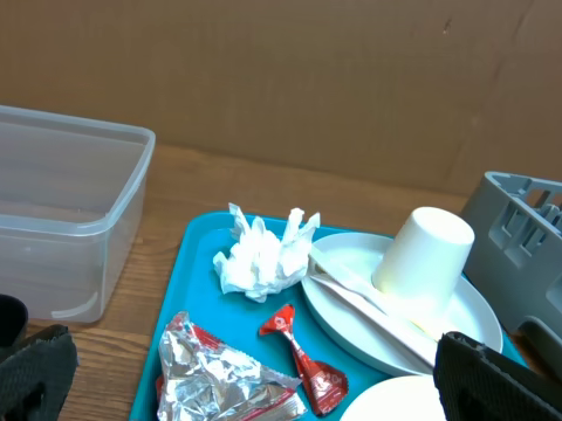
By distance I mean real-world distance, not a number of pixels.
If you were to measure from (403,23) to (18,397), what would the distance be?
0.587 metres

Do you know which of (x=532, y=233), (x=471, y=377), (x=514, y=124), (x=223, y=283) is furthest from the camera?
(x=514, y=124)

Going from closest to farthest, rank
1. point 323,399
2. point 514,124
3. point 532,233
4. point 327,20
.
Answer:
point 323,399 → point 532,233 → point 327,20 → point 514,124

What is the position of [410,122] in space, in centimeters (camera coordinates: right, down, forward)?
(19.9, -13.7, 60.3)

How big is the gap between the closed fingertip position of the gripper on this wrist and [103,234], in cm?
17.4

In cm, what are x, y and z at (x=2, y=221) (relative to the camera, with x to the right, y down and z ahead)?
(-16.8, 0.7, 21.8)

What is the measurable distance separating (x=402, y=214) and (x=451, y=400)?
1.626 ft

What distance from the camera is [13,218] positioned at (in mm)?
220

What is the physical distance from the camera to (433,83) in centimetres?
57.4

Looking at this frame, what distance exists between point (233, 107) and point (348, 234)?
275 millimetres

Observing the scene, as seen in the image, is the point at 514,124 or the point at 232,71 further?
the point at 514,124

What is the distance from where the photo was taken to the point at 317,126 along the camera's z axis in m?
0.599

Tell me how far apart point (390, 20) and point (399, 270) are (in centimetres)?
35.5

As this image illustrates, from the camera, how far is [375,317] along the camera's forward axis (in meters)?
0.335

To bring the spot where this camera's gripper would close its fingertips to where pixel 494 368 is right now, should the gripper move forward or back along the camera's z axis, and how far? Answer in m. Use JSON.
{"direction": "back", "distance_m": 0.018}

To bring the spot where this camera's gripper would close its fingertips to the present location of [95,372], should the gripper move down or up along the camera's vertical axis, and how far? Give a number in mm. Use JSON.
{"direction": "down", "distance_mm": 77}

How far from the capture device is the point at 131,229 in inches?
13.36

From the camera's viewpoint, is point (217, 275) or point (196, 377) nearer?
point (196, 377)

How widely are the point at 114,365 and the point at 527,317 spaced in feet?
1.192

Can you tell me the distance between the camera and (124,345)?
27.5 cm

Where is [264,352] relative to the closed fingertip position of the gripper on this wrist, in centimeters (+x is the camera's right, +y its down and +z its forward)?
(-0.6, 7.6, 19.9)

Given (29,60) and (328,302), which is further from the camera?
(29,60)

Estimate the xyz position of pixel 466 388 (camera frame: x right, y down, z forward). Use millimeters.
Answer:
(40, 39, 85)

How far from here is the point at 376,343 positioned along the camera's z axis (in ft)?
1.043

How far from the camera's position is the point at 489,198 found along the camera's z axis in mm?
444

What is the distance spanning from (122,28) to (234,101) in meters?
0.183

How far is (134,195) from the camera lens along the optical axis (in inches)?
11.36
